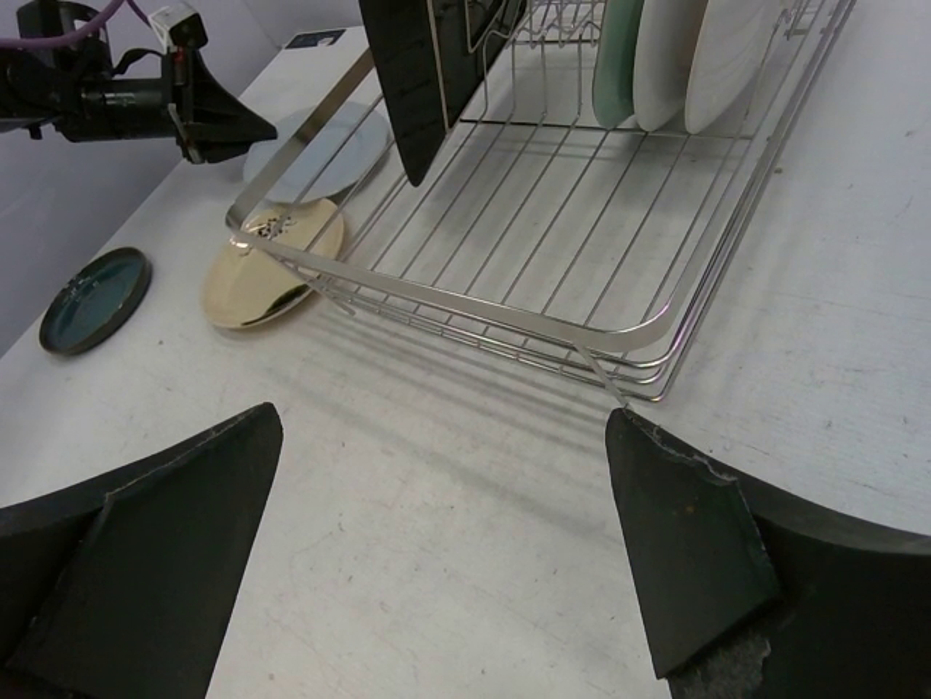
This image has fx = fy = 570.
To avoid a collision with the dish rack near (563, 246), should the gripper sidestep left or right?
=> Left.
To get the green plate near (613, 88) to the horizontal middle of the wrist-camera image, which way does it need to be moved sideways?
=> Left.
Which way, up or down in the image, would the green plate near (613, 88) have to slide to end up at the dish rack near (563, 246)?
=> Down.
